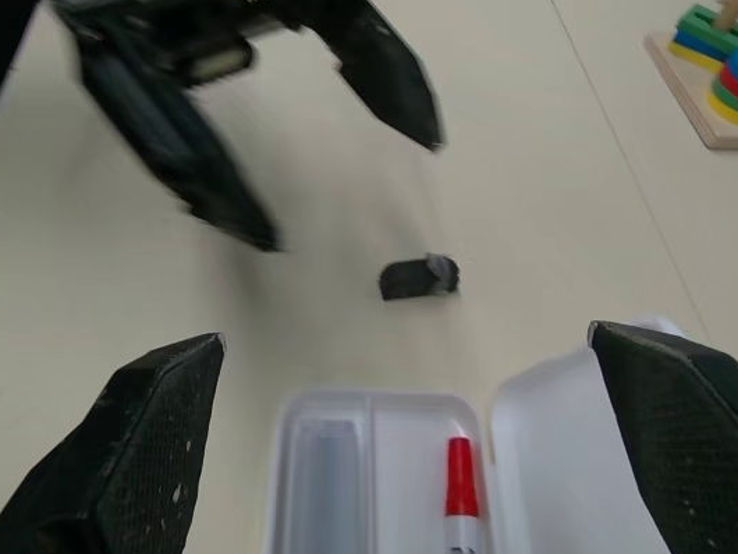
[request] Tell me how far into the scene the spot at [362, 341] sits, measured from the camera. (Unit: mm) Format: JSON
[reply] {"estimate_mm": 267}
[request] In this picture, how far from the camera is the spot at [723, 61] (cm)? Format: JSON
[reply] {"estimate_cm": 42.1}
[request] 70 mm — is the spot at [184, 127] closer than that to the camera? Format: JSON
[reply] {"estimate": false}
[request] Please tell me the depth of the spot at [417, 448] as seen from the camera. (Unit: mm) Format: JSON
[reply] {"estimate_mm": 241}
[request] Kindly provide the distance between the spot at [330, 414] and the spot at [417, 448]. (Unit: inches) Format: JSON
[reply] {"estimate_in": 1.6}
